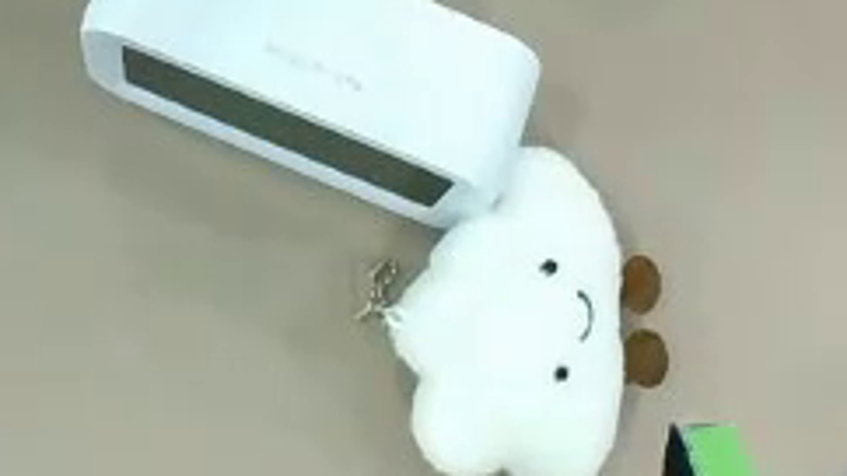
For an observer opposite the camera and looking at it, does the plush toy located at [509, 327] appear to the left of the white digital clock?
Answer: Yes.
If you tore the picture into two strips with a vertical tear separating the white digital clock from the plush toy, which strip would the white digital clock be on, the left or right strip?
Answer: Left.
